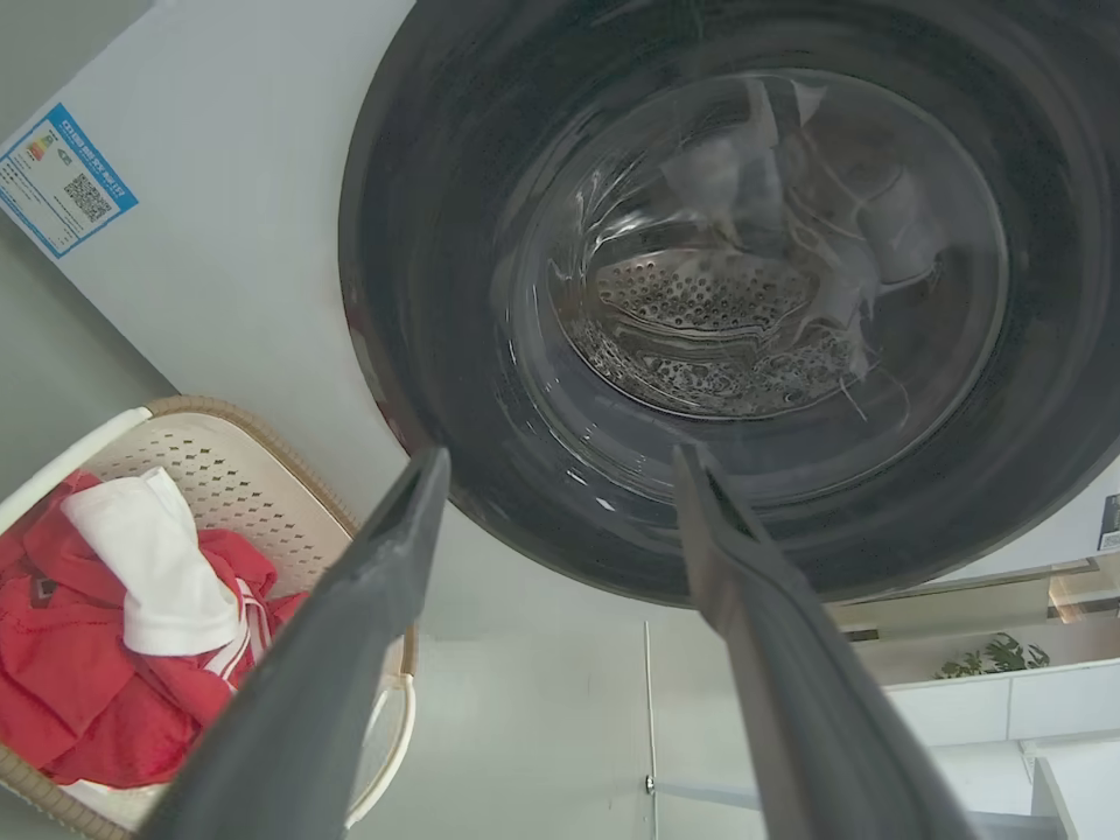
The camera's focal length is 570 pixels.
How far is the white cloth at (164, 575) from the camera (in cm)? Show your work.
Actual size ≈ 13.1 cm
Opposite edges: (119, 478), (200, 653)
Size in the image = √((200 - 119)² + (653 - 478)²) = 193 px
Depth = focal length · actual size / size in the image = 570 · 13.1 / 193 = 38.7 cm
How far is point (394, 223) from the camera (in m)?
0.313
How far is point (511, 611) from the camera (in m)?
0.568
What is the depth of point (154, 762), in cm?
36.5
